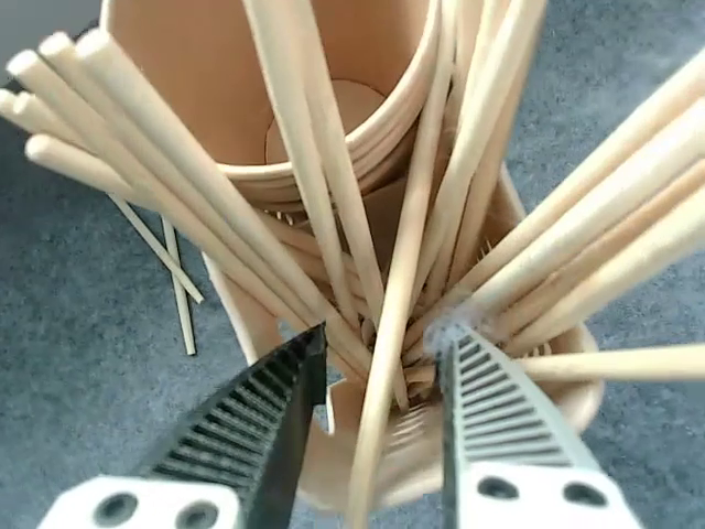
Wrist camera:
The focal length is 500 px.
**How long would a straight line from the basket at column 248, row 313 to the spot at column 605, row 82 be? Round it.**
It's about 24 cm.

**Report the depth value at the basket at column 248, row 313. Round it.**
13 cm.

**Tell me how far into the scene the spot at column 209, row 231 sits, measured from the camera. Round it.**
Estimated at 11 cm.

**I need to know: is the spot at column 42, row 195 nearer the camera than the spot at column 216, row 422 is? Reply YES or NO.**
NO

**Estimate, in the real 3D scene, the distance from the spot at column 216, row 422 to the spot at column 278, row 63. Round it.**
About 7 cm apart.

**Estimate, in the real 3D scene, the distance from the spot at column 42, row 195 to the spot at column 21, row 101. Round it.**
27 cm

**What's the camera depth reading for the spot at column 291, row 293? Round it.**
14 cm.

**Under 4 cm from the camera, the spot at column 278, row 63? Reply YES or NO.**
NO

